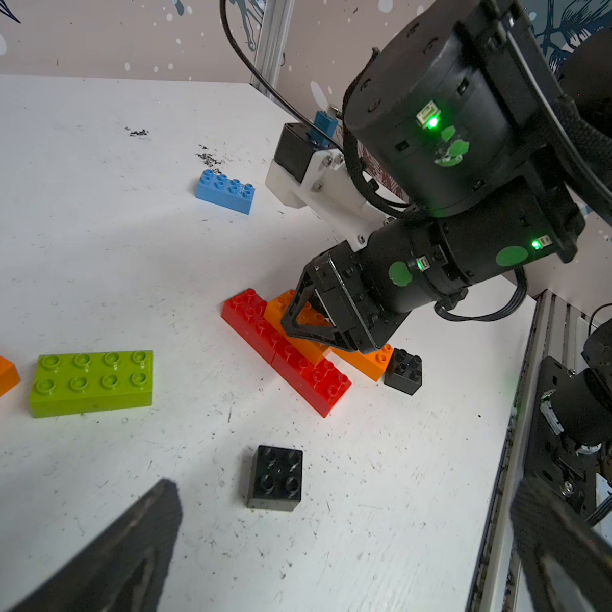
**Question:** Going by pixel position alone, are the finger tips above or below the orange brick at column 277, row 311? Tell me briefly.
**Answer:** In the picture, the finger tips are below the orange brick at column 277, row 311.

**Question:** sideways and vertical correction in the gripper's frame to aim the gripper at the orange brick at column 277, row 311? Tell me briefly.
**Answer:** You'd move 5.9 cm to the left and 5.7 cm down.

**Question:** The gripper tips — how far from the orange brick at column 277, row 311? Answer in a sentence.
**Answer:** The orange brick at column 277, row 311 is located 21.8 cm from the end effector's fingertips.

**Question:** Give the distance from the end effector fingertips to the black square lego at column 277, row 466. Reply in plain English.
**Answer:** Straight-line range from the fingertips to the black square lego at column 277, row 466: 15.1 cm.

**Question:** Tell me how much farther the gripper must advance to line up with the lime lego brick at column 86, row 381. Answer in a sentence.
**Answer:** The along-axis distance from the fingertips to the lime lego brick at column 86, row 381 works out to 10.8 cm.

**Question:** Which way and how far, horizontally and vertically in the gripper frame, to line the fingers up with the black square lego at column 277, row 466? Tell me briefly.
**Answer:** Move 4.5 cm to the left and 10.8 cm down.

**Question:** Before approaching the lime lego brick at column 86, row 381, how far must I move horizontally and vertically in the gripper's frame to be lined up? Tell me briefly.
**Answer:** Move 16.1 cm to the left and 5.2 cm down.

